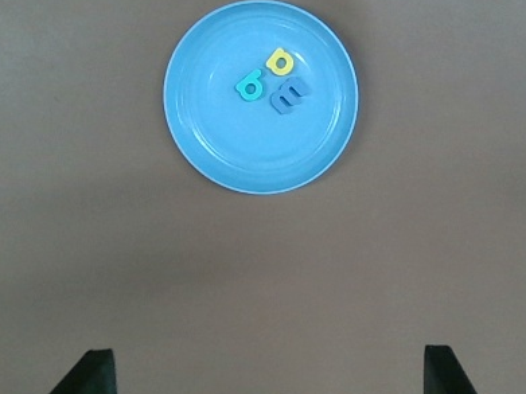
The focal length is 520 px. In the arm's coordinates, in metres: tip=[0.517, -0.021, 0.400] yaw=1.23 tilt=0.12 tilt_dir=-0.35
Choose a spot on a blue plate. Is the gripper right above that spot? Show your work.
Blue plate: pixel (264, 133)
Going straight down, the gripper lands at: (295, 141)
Gap right in the image ~ -0.033 m
Gap up in the image ~ 0.009 m
Image right, in the arm's axes = (cos(yaw), sin(yaw)) = (cos(1.23), sin(1.23)) = (0.334, 0.942)
Image up, in the arm's axes = (-sin(yaw), cos(yaw)) = (-0.942, 0.334)
Move = gap right * image right + gap up * image up = -0.033 * (0.334, 0.942) + 0.009 * (-0.942, 0.334) = (-0.019, -0.028) m
Goal = tip + move = (0.517, -0.021) + (-0.019, -0.028) = (0.498, -0.049) m
Distance to move = sqrt((-0.019)**2 + (-0.028)**2) = 0.034 m
Lined up (within 0.02 m)? 0.034 >= 0.02, so no
